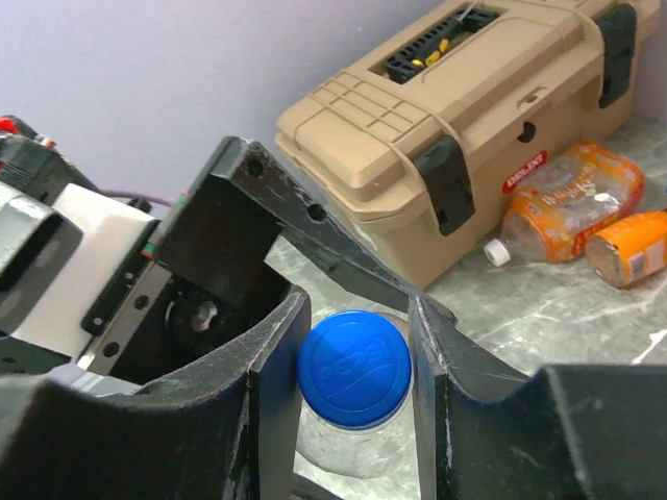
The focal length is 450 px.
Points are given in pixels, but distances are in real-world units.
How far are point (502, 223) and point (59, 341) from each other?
0.485 meters

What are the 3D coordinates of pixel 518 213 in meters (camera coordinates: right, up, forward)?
(0.219, 0.044, 0.515)

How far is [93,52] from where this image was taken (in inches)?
21.30

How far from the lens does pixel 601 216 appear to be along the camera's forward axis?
18.77 inches

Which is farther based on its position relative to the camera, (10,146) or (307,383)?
(10,146)

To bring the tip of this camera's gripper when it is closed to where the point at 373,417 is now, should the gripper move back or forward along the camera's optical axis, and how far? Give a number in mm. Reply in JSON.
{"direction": "back", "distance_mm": 40}

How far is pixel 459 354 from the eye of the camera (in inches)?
3.54

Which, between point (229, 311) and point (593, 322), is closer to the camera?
point (229, 311)

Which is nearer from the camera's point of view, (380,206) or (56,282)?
(56,282)

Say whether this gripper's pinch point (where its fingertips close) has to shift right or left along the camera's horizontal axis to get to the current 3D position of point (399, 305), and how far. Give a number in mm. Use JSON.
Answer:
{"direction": "right", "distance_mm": 22}

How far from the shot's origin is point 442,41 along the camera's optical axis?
526 mm

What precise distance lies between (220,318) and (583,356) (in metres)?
0.398

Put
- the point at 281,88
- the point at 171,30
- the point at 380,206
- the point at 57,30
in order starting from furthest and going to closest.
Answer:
the point at 281,88, the point at 171,30, the point at 57,30, the point at 380,206

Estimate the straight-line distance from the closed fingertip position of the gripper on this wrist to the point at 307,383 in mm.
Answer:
40

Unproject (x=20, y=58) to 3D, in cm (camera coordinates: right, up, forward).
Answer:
(-33.3, 20.5, 51.5)

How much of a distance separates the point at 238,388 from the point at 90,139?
0.601 m

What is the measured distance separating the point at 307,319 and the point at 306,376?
32mm

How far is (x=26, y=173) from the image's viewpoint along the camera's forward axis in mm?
142

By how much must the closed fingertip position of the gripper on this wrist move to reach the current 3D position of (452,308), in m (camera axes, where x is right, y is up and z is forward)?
(0.139, -0.055, 0.399)

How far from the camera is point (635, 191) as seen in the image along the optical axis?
0.479 m

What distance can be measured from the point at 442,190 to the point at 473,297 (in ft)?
0.544

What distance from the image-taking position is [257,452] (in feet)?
0.286

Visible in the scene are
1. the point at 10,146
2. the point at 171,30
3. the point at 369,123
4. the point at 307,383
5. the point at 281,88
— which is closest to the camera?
the point at 307,383

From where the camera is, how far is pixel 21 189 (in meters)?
0.141

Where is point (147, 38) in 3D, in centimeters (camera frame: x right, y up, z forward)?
(-22.0, 25.3, 55.8)

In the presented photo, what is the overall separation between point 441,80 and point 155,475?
49.2cm

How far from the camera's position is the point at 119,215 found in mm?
172
